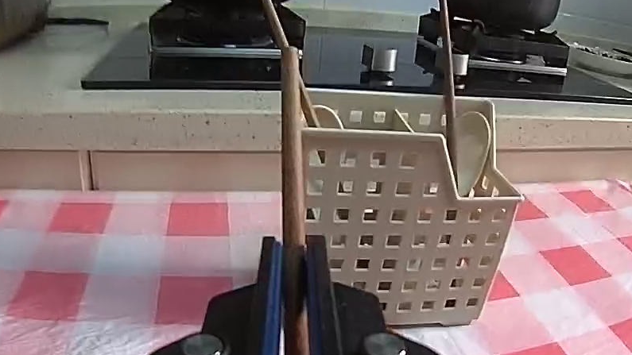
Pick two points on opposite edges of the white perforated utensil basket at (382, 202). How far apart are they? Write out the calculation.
True size ≈ 16.3 cm
Edge pixels: (407, 324), (413, 94)
Apparent size = √((413 − 407)² + (324 − 94)²) = 230 px
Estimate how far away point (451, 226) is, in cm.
29.0
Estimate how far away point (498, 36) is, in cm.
72.8
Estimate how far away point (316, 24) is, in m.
1.026
